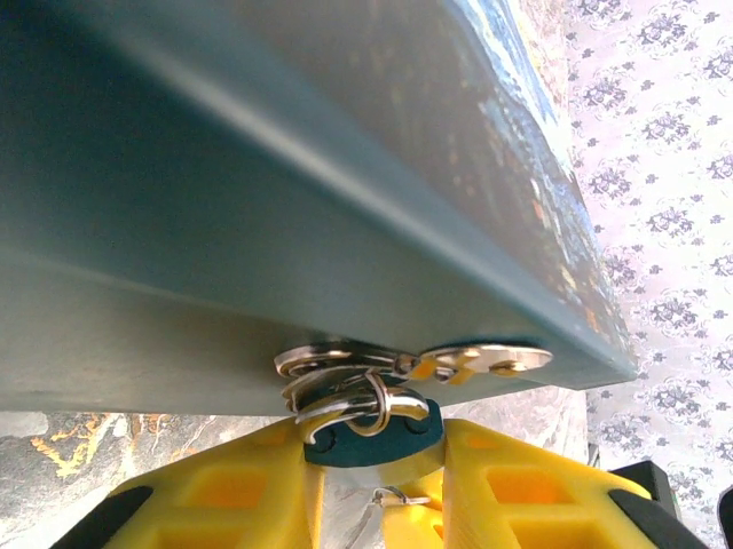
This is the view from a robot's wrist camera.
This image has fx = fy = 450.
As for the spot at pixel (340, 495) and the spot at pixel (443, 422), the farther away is the spot at pixel (340, 495).
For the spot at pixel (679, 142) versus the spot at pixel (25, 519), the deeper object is the spot at pixel (679, 142).
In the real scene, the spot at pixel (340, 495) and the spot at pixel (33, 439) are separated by 0.117 m, point to point.
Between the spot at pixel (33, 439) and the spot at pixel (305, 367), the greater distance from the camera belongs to the spot at pixel (33, 439).
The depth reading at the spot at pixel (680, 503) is 0.590 m.
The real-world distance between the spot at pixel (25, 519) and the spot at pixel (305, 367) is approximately 0.083 m.
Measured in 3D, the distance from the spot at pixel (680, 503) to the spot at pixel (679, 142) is 0.470 m.
